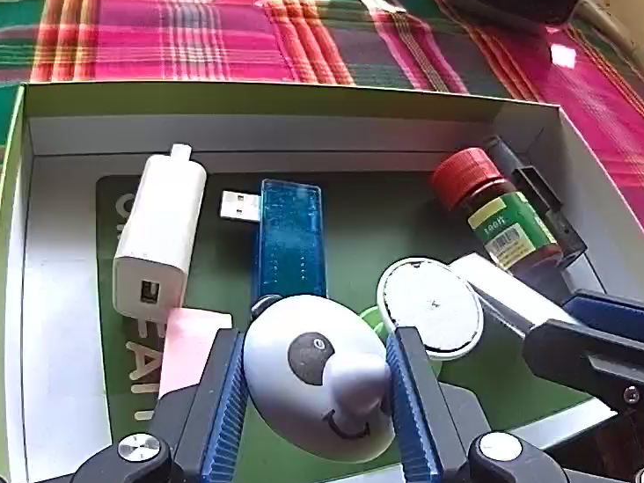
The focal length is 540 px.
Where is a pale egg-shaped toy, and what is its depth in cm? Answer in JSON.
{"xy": [315, 381], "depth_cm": 11.1}
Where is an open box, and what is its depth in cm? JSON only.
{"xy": [289, 108], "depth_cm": 20.8}
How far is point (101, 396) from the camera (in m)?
0.141
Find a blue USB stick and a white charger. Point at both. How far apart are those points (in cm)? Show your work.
Blue USB stick: at (290, 240), depth ≈ 17.7 cm
White charger: at (161, 240), depth ≈ 14.2 cm
Gap in the image plane ≈ 3.4 cm
Depth gap = 17.7 − 14.2 = 3.5 cm
Total distance = √(gap in the image plane² + depth gap²) = √(3.4² + 3.5²) = 4.9 cm
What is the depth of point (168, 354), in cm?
13.2
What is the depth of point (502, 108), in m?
0.242
